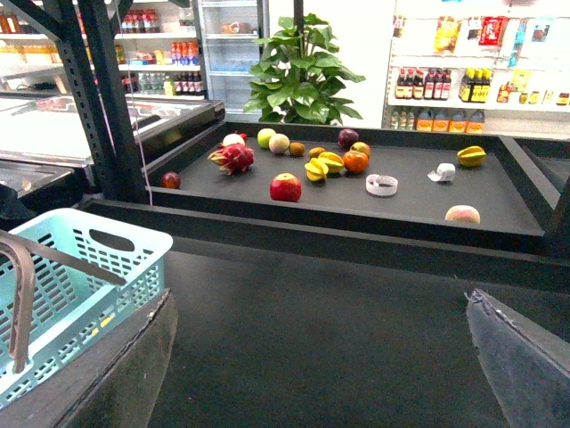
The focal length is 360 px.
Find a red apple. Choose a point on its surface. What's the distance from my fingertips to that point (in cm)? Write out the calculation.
Where the fingertips would meet: at (312, 297), depth ~ 10.0 cm
Red apple: at (286, 185), depth ~ 102.2 cm
Forward = object depth - fingertip depth = 102.2 - 10.0 = 92.2 cm
Right of the fingertips ~ -0.4 cm
Down from the fingertips ~ -11.8 cm
Straight-line distance = sqrt(forward**2 + right**2 + down**2) = sqrt(92.2**2 + (-0.4)**2 + (-11.8)**2) = 93.0 cm
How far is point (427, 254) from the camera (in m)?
0.73
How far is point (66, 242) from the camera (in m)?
0.66
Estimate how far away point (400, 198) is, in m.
1.07
